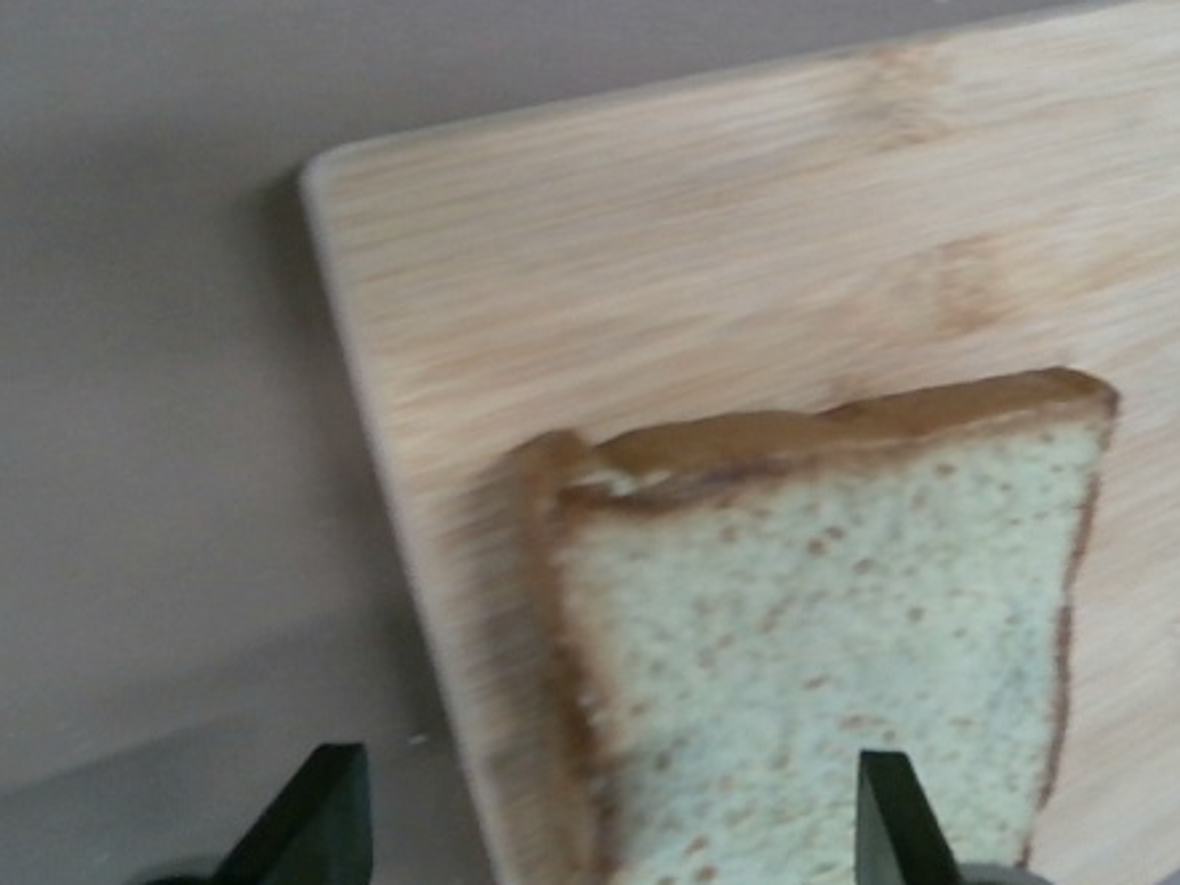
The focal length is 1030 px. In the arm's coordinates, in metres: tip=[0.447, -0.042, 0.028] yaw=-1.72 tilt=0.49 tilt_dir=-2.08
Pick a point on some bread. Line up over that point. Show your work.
Bread: pixel (779, 595)
Going straight down, the gripper lands at: (607, 773)
Error right in the image ≈ 0.031 m
Error up in the image ≈ 0.026 m
Image right, in the arm's axes = (cos(yaw), sin(yaw)) = (cos(-1.72), sin(-1.72)) = (-0.149, -0.989)
Image up, in the arm's axes = (-sin(yaw), cos(yaw)) = (0.989, -0.149)
Move = error right × image right + error up × image up = 0.031 × (-0.149, -0.989) + 0.026 × (0.989, -0.149) = (0.021, -0.035) m
Goal = tip + move = (0.447, -0.042) + (0.021, -0.035) = (0.468, -0.077) m
Length of the move = √(0.021² + (-0.035)²) = 0.041 m
Lined up to begin with (within 0.02 m)? 0.041 ≥ 0.02, so no
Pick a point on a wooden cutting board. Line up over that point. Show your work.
Wooden cutting board: pixel (1050, 190)
Going straight down, the gripper lands at: (607, 773)
Error right in the image ≈ 0.102 m
Error up in the image ≈ 0.089 m
Image right, in the arm's axes = (cos(yaw), sin(yaw)) = (cos(-1.72), sin(-1.72)) = (-0.149, -0.989)
Image up, in the arm's axes = (-sin(yaw), cos(yaw)) = (0.989, -0.149)
Move = error right × image right + error up × image up = 0.102 × (-0.149, -0.989) + 0.089 × (0.989, -0.149) = (0.073, -0.114) m
Goal = tip + move = (0.447, -0.042) + (0.073, -0.114) = (0.520, -0.156) m
Length of the move = √(0.073² + (-0.114)²) = 0.135 m
Lined up to begin with (within 0.02 m)? 0.135 ≥ 0.02, so no
